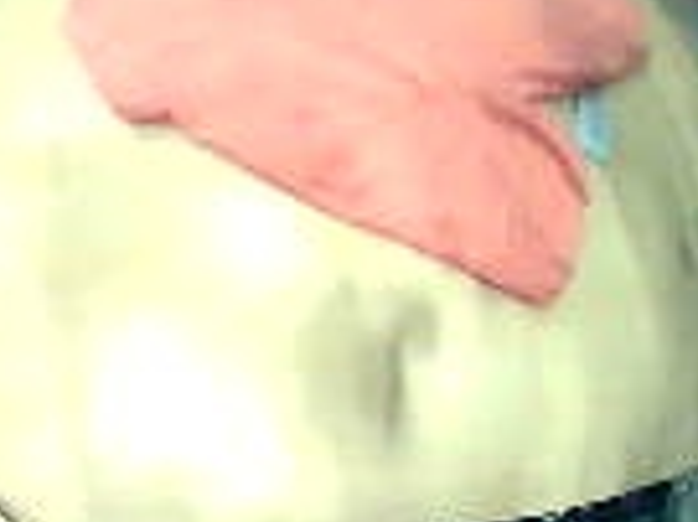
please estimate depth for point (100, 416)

24.7 cm

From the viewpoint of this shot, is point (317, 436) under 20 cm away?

No

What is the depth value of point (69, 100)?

28.4 cm

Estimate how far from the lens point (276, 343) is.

27.6 cm

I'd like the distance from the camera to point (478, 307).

30.0 cm

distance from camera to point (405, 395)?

28.4 cm

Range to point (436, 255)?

29.2 cm

